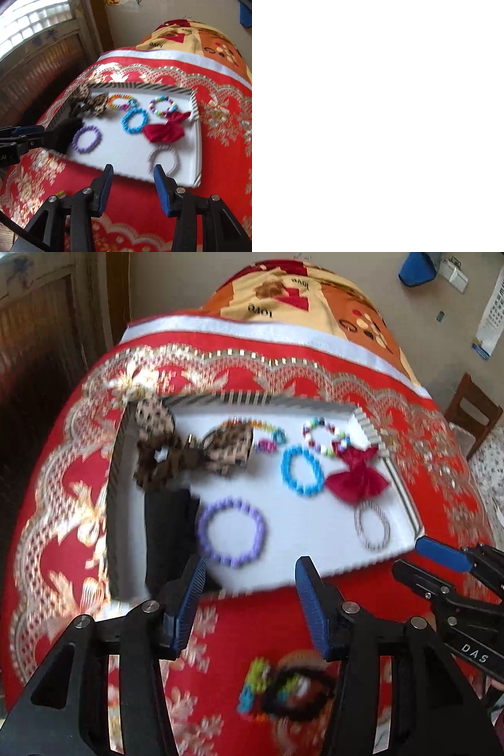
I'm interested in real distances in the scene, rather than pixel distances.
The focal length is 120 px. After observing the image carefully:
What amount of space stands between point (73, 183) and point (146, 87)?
276 mm

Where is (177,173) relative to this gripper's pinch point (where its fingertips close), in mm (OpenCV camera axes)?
(78, 28, 48)

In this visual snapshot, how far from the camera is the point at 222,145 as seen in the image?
187 mm

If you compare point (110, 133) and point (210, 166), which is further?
point (110, 133)

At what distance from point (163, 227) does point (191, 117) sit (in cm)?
22.2

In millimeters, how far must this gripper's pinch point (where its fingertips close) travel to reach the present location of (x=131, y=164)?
77

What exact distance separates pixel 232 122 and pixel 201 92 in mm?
122

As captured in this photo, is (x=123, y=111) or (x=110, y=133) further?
(x=123, y=111)

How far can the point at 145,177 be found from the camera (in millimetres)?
179

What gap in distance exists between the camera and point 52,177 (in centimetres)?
20.7

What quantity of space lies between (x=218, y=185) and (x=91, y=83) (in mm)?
399

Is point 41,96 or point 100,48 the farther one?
point 100,48

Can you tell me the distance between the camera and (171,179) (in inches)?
3.38

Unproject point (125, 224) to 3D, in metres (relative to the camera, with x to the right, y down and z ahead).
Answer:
(-0.002, 0.150, 0.138)

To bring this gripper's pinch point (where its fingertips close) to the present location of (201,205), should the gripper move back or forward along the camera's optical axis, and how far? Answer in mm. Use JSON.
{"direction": "back", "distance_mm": 69}

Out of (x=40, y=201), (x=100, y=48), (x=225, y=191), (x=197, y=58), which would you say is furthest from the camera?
(x=100, y=48)

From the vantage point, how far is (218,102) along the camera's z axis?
0.258m

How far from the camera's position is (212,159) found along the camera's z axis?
0.175 m

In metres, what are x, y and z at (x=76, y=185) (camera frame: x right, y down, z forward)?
(-0.095, 0.109, 0.190)

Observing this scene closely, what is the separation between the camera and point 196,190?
15.0 centimetres

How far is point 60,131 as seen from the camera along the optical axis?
23.0 cm

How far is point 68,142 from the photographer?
0.243 meters

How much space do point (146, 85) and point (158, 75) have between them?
0.078 meters

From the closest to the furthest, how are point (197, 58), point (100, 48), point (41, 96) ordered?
point (197, 58) < point (41, 96) < point (100, 48)

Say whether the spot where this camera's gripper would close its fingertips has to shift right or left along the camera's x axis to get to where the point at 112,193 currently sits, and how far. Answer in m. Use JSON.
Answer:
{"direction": "left", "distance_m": 0.030}

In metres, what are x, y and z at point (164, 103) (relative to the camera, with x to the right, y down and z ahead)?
(0.093, -0.056, 0.278)
